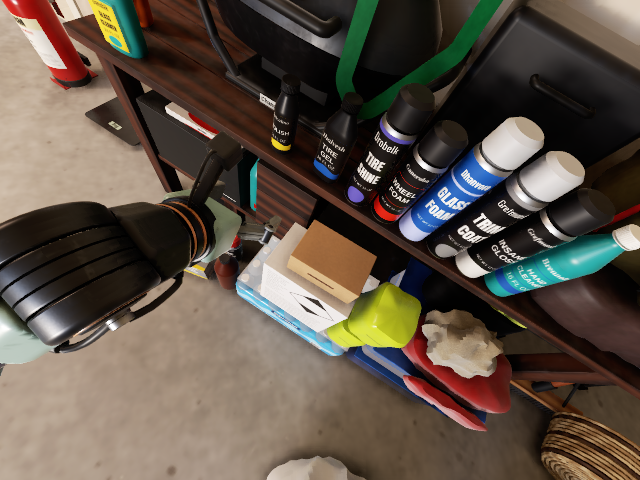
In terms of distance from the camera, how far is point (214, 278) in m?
1.051

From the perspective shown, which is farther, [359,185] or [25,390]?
[25,390]

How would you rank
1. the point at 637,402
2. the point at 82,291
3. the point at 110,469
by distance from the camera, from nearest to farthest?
the point at 82,291
the point at 110,469
the point at 637,402

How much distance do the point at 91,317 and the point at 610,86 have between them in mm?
772

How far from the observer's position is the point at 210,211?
10.04 inches

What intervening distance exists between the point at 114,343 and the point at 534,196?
1.223 m

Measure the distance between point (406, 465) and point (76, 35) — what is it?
162.8cm

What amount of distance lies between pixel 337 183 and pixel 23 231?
19.77 inches

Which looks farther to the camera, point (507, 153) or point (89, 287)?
point (507, 153)

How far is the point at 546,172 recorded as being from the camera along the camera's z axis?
0.335 meters

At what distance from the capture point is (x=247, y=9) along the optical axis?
0.476 metres

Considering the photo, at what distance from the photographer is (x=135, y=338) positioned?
898mm

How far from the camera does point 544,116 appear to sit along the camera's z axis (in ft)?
1.686

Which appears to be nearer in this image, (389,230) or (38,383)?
(389,230)

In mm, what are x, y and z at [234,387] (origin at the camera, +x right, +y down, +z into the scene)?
(-308, 531, 904)

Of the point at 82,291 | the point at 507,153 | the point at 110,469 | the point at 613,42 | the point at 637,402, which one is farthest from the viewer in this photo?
the point at 637,402

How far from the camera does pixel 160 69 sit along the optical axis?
1.975ft

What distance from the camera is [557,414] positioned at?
105.3 cm

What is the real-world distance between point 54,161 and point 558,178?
169.2cm

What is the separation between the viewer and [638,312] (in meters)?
0.464

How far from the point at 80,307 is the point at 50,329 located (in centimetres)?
1.9

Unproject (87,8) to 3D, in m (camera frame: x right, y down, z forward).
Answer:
(-1.217, -1.212, 1.315)

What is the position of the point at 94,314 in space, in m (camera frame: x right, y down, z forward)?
(-0.130, 0.043, 0.144)
